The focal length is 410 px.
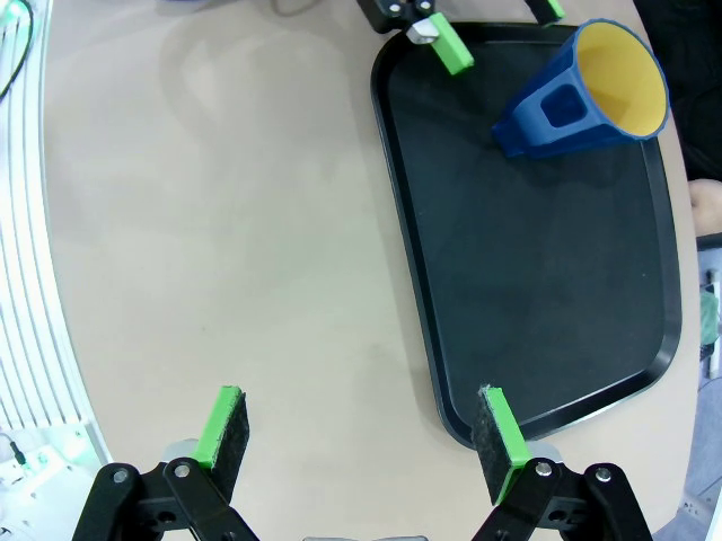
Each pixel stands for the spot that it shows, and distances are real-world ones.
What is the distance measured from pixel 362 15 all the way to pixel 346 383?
29.0 cm

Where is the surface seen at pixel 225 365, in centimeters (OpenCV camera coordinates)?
(-10.3, 6.3, 28.9)

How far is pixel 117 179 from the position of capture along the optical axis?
26.8 centimetres

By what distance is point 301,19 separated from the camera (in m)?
0.273

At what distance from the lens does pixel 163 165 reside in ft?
0.890

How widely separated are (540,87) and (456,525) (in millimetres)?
361

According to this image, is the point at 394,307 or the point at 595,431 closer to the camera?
the point at 394,307

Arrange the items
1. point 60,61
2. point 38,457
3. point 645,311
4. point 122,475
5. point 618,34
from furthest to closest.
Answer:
point 38,457, point 645,311, point 60,61, point 618,34, point 122,475

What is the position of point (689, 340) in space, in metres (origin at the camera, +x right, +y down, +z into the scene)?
(0.355, 0.065, 0.338)

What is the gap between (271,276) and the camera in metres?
0.287

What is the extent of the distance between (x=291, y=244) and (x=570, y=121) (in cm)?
20.1

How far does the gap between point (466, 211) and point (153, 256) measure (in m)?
0.236

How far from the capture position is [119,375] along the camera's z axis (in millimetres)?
280

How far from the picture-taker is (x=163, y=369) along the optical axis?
28.4 cm

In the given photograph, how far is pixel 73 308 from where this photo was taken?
0.890ft

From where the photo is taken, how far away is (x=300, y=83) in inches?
10.92

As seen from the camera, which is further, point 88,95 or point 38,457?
point 38,457

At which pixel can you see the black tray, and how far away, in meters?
(530, 283), 0.305 meters
